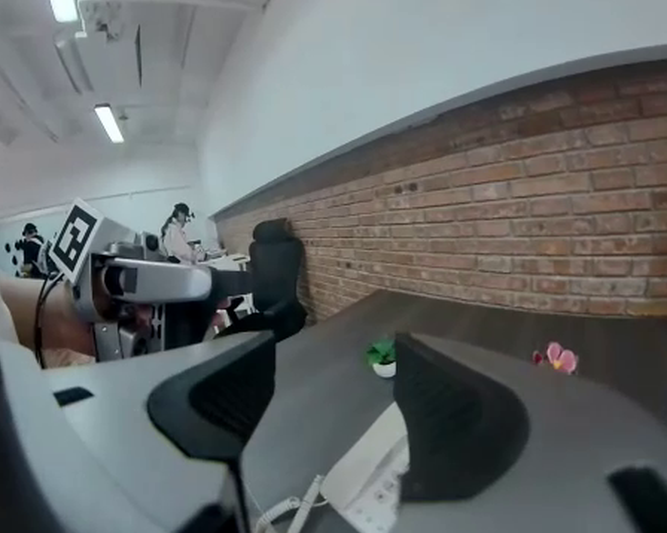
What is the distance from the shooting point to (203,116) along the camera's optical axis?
2.841 meters

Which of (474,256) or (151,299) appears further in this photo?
(474,256)

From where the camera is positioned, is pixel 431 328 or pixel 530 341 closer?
pixel 530 341

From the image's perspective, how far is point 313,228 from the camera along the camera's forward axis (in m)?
1.410

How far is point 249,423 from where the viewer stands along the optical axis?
3.14 inches

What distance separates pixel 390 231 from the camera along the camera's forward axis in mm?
947

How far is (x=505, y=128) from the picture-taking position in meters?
0.482

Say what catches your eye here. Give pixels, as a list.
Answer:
- phone (365,484)

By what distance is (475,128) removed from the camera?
1.799 ft

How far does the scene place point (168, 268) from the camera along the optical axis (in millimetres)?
141

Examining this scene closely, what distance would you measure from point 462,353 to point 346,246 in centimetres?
115.0

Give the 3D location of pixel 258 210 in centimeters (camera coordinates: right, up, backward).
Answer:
(-74.4, 53.5, -209.3)

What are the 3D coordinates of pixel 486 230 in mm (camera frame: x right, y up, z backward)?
(494, 103, -638)

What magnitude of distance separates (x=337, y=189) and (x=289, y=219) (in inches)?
24.16

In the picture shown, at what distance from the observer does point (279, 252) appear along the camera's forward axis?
158.1cm

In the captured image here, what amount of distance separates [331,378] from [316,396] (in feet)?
0.213

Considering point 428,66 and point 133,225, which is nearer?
point 428,66

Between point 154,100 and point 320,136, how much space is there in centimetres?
310.8
